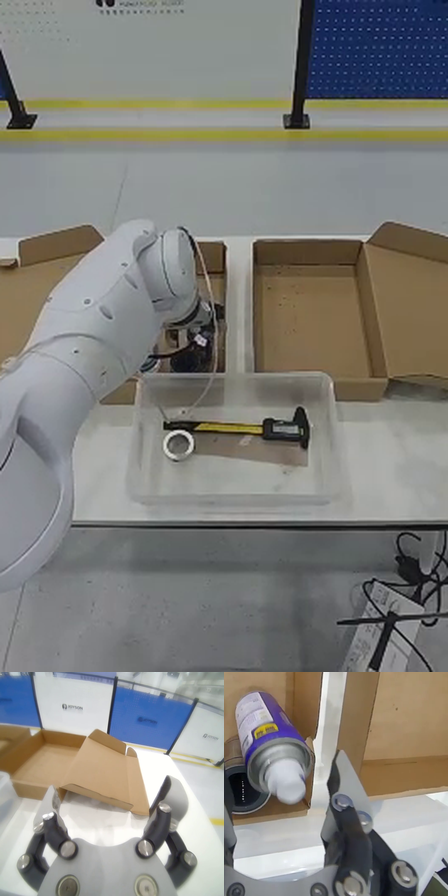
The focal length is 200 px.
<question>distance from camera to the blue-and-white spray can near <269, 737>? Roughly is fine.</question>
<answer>It's 11 cm away.</answer>
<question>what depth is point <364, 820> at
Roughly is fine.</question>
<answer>I'd say 10 cm.</answer>
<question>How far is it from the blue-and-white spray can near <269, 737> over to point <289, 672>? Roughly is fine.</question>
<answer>Somewhere around 11 cm.</answer>
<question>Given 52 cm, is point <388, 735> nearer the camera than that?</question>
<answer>yes</answer>
